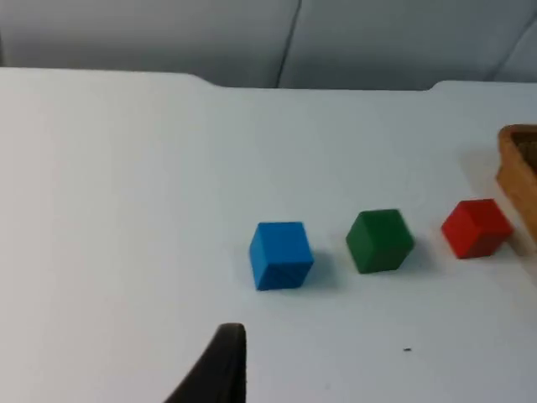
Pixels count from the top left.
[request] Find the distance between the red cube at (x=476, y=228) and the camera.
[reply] Approximately 58 centimetres.
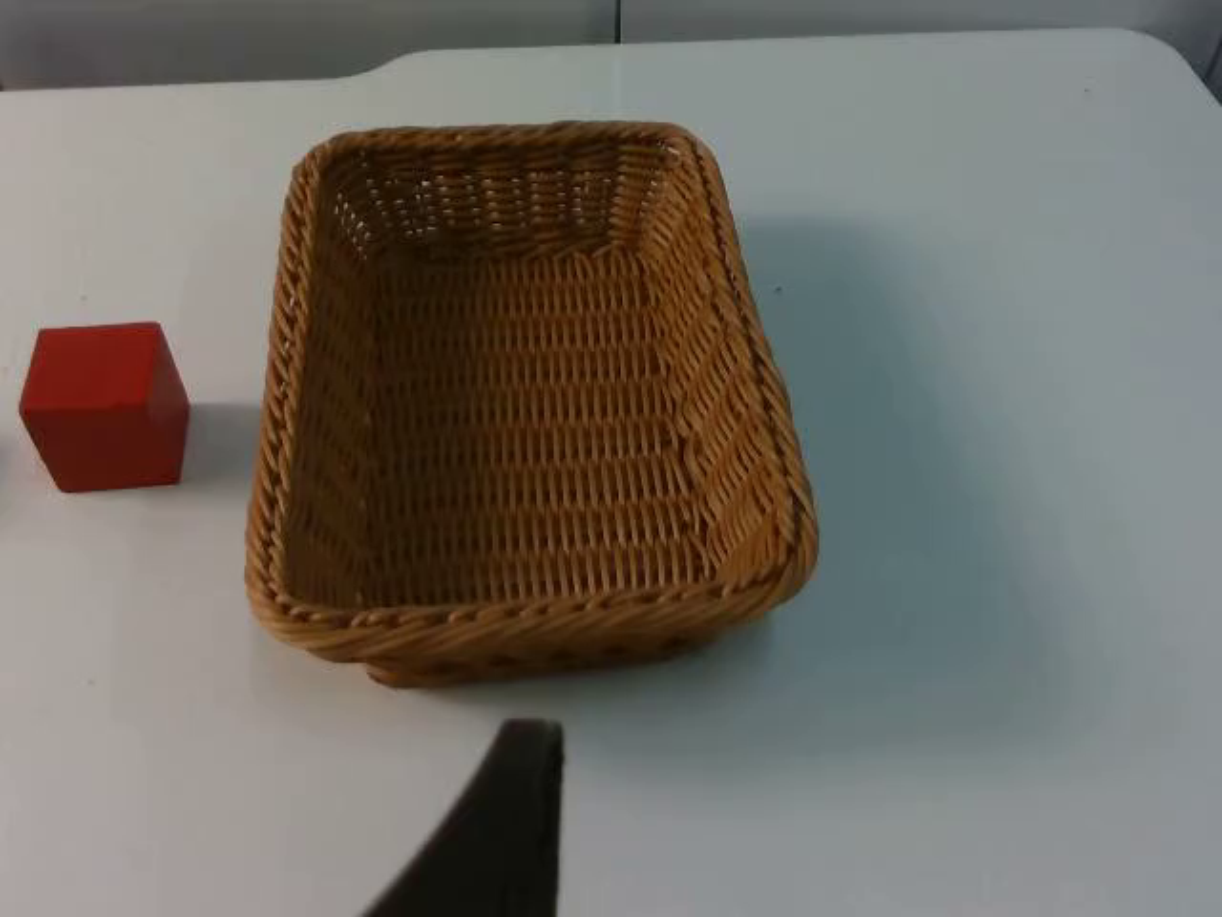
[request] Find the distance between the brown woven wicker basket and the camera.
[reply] Approximately 51 centimetres.
